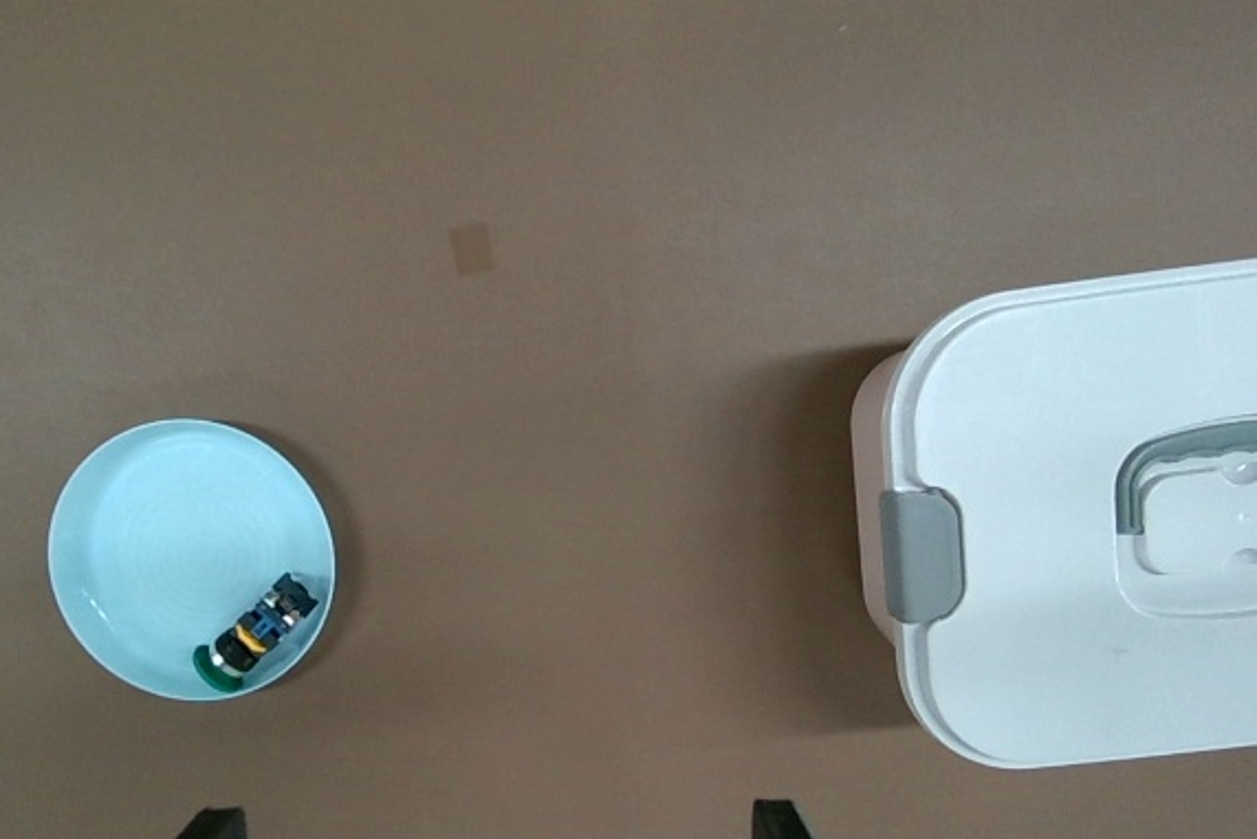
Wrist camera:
Distance, the lid located at (1068,507) to the light-blue dish located at (183,518) in cm? A rough figure will do.
approx. 51 centimetres
I'd like to know the width of the light-blue dish located at (183,518). Give it in cm. A rough figure will do.
approx. 18 centimetres
What distance is the lid located at (1068,507) from the camera at in cm? A rough figure will do.
approx. 41 centimetres
Estimate depth: the light-blue dish located at (183,518). Give it in cm. A rough figure will do.
approx. 56 centimetres
